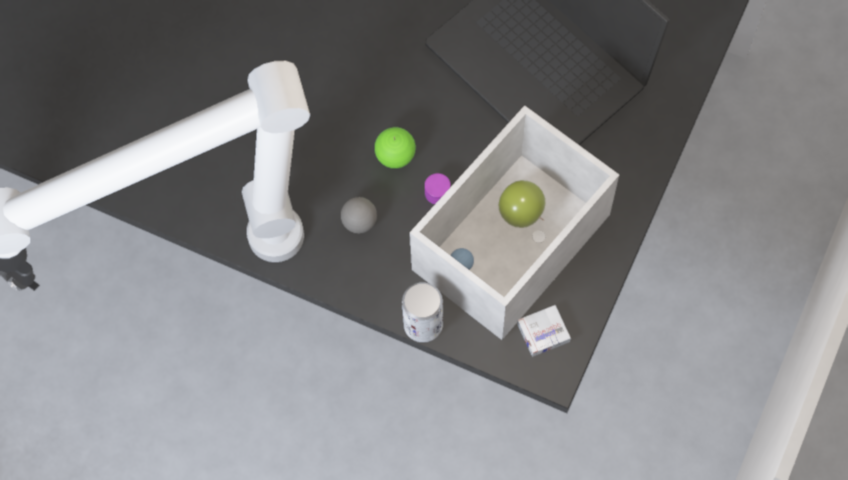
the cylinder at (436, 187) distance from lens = 2.90 m
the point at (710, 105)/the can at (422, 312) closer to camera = The can at (422, 312)
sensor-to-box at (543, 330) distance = 2.81 m
